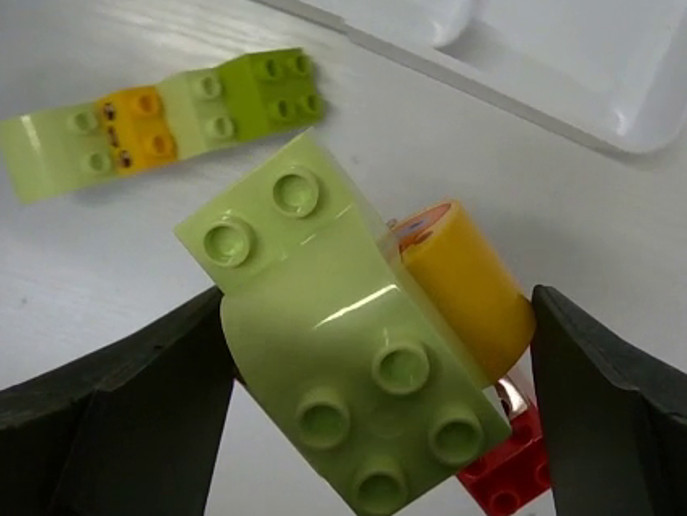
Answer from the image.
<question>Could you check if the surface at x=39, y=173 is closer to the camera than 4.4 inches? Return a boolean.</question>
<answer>False</answer>
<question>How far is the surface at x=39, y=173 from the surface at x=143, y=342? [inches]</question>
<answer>6 inches.</answer>
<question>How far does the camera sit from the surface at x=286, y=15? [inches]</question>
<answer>11 inches.</answer>
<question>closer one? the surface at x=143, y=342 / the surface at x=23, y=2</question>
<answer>The surface at x=143, y=342.</answer>
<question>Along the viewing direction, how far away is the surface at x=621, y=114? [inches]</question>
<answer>11 inches.</answer>
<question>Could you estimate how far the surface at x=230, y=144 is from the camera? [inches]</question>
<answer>10 inches.</answer>
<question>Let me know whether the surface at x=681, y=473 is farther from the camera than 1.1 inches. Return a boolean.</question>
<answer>True</answer>
